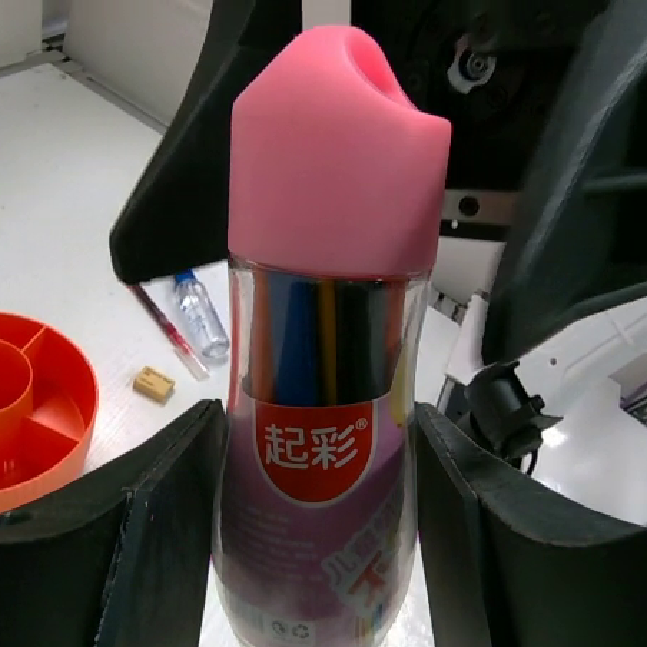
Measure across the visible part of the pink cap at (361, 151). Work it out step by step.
Actual size ≈ 3.8 cm
Opposite edges: (232, 147), (447, 155)
Apparent size = √((447 - 232)² + (155 - 147)²) = 215 px
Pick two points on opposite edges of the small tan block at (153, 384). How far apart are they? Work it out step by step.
Actual size ≈ 3.6 cm
Opposite edges: (136, 376), (170, 393)
Apparent size = √((170 - 136)² + (393 - 376)²) = 38 px
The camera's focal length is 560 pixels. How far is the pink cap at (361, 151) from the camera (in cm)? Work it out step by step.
Depth = focal length · actual size / apparent size = 560 · 3.8 / 215 = 9.9 cm
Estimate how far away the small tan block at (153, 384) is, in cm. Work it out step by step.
Depth = focal length · actual size / apparent size = 560 · 3.6 / 38 = 53.1 cm
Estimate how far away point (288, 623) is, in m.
0.117
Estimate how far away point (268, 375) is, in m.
0.105
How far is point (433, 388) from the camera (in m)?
0.703
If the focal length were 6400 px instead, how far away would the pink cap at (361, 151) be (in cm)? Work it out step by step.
Depth = focal length · actual size / apparent size = 6400 · 3.8 / 215 = 113.1 cm
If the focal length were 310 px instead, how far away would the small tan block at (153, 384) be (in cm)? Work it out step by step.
Depth = focal length · actual size / apparent size = 310 · 3.6 / 38 = 29.4 cm
